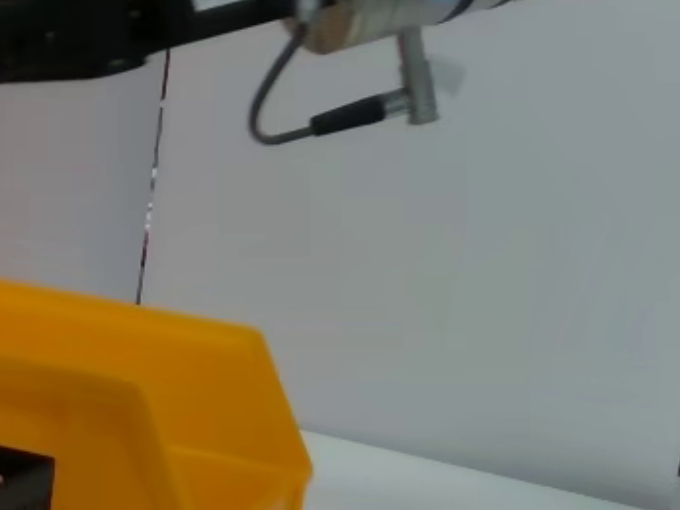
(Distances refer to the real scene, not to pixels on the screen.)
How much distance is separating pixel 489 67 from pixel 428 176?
8.3 cm

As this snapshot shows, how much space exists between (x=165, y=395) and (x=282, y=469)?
6.3 centimetres

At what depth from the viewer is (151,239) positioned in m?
0.873

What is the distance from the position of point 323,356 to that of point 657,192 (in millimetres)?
256

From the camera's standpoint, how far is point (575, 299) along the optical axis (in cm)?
79.0

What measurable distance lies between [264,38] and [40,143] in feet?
0.612

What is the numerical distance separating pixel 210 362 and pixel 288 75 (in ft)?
1.146

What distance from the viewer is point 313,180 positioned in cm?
83.5

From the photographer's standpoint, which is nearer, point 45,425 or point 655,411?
point 45,425

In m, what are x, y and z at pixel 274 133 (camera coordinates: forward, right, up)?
(0.841, -0.046, 0.085)

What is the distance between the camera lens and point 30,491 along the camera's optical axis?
1.091ft

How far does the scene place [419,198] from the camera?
815mm

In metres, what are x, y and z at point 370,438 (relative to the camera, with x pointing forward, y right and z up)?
(0.835, 0.021, -0.130)

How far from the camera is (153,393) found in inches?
21.23

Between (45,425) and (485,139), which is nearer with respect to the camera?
(45,425)

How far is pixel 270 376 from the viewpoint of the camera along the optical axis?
0.534 metres

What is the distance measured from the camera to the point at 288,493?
0.509m

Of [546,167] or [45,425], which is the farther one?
[546,167]

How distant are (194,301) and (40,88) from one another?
21.1 cm

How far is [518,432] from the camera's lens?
2.647 ft

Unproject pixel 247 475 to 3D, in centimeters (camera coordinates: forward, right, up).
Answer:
(52.7, -4.1, -9.8)
